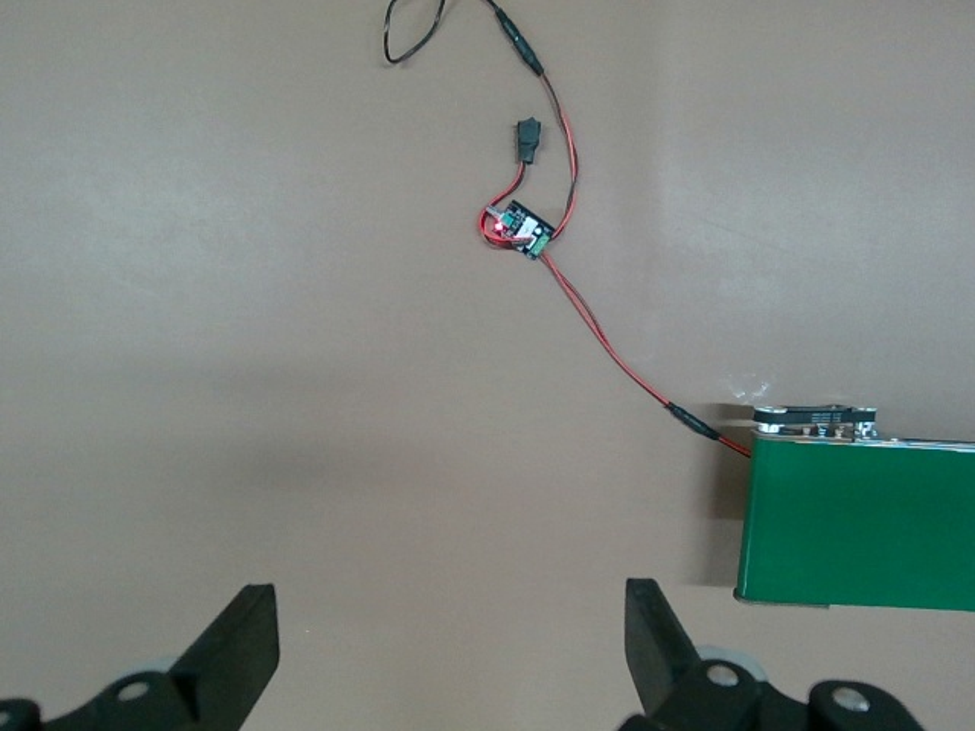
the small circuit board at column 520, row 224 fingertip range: 0.43 meters.
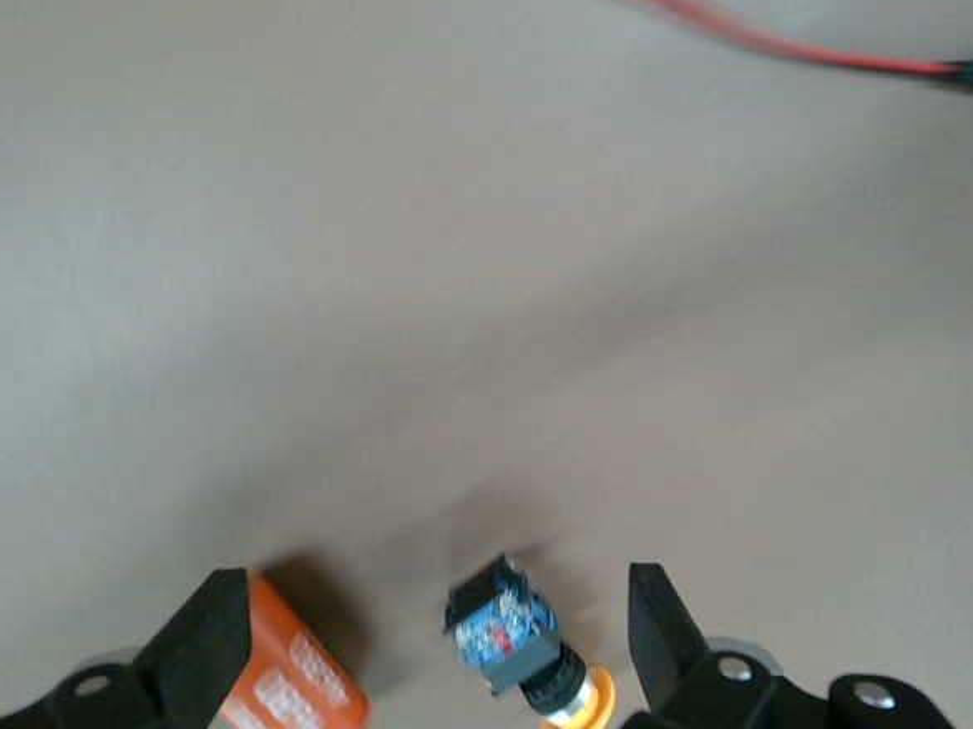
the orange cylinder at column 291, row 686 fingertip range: 0.14 meters.
